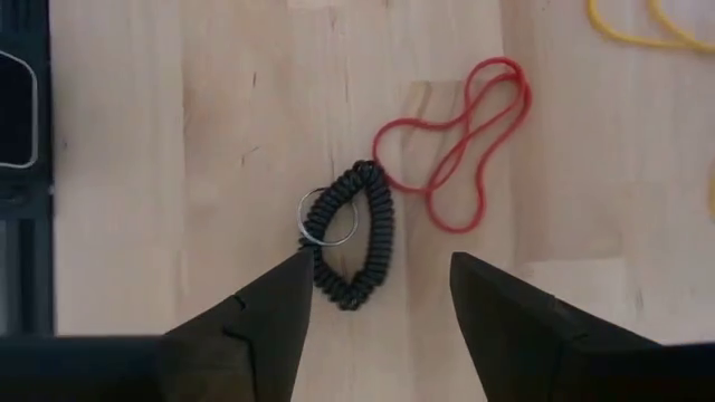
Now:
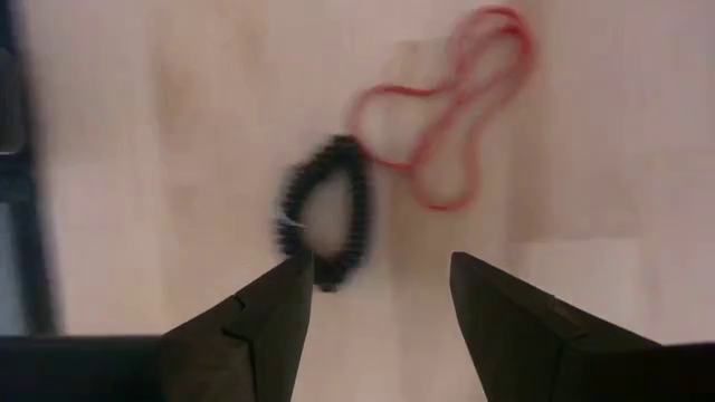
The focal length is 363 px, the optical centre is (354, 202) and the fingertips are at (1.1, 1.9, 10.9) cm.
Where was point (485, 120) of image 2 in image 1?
[491, 151]
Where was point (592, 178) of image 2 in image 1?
[584, 204]
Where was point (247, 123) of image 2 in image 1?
[273, 147]
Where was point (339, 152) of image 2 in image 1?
[362, 175]
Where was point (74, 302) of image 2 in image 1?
[68, 311]
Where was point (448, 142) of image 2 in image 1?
[460, 170]
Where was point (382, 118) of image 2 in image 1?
[400, 149]
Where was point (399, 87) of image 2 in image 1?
[416, 121]
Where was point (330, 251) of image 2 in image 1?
[349, 270]
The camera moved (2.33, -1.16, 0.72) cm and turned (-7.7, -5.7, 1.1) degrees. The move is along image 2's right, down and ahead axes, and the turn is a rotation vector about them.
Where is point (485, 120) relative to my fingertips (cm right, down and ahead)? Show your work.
Same point in image 1: (491, 151)
Lens distortion: small
Without the rotation = (491, 151) rotated by (7.7, 5.7, -1.1) degrees = (537, 93)
Disparity in x = 537 - 485 = 52 px
Pixels from centre = 537 - 354 = 183 px
Depth = (focal length * move right - pixels from centre * move ahead) / disparity = (363 * 2.33 - 183 * 0.72) / 52 = (845.79 - 131.76) / 52 = 714.03 / 52 = 13.7 cm
Right of the camera = (x - centre x) * depth / focal length = (485 - 354) * 13.7 / 363 = 4.9 cm
Down from the camera = (y - centre y) * depth / focal length = (120 - 202) * 13.7 / 363 = -3.1 cm
Offset = (right, down, depth) - fingertips = (4.9, -3.1, 13.7) - (1.1, 1.9, 10.9) = (3.8, -5.0, 2.8) cm
Would closing now pinch that exact spot? no
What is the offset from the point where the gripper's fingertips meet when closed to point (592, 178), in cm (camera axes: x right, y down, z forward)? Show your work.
Same point in image 1: (584, 204)
Lens distortion: small
Without the rotation = (584, 204) rotated by (7.7, 5.7, -1.1) degrees = (640, 148)
Disparity in x = 640 - 592 = 48 px
Pixels from centre = 640 - 354 = 286 px
Depth = (focal length * move right - pixels from centre * move ahead) / disparity = (363 * 2.33 - 286 * 0.72) / 48 = (845.79 - 205.92) / 48 = 639.87 / 48 = 13.3 cm
Right of the camera = (x - centre x) * depth / focal length = (592 - 354) * 13.3 / 363 = 8.7 cm
Down from the camera = (y - centre y) * depth / focal length = (178 - 202) * 13.3 / 363 = -0.9 cm
Offset = (right, down, depth) - fingertips = (8.7, -0.9, 13.3) - (1.1, 1.9, 10.9) = (7.6, -2.8, 2.4) cm
Would closing now pinch that exact spot? no
